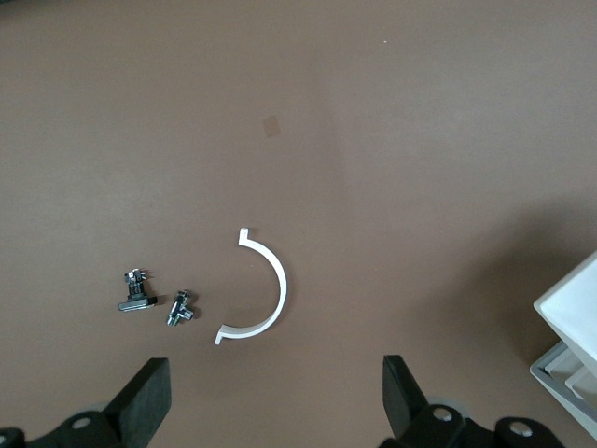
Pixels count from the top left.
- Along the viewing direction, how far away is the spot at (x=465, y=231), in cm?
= 56.9
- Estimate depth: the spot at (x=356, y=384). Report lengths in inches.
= 23.6
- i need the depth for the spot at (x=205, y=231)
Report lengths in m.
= 0.595
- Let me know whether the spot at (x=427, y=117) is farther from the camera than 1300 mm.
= no
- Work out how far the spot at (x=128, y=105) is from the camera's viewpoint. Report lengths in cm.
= 58.4
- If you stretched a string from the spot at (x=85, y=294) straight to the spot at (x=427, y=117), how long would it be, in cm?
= 63.8
